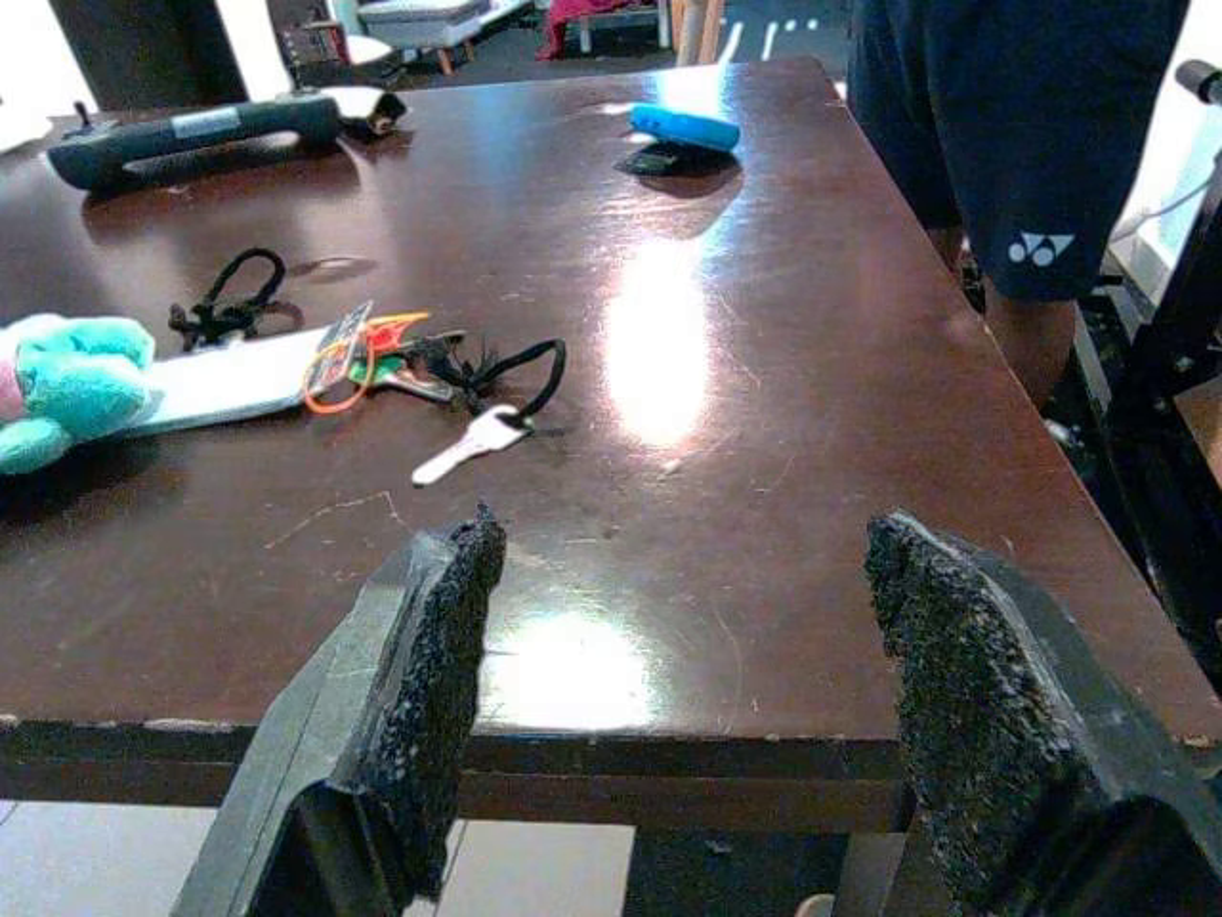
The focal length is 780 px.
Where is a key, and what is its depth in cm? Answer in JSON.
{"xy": [489, 434], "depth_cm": 29.4}
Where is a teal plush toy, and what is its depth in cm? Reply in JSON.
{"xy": [73, 386], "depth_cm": 28.5}
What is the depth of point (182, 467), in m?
0.290
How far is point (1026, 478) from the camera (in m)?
0.250
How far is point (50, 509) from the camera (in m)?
0.275
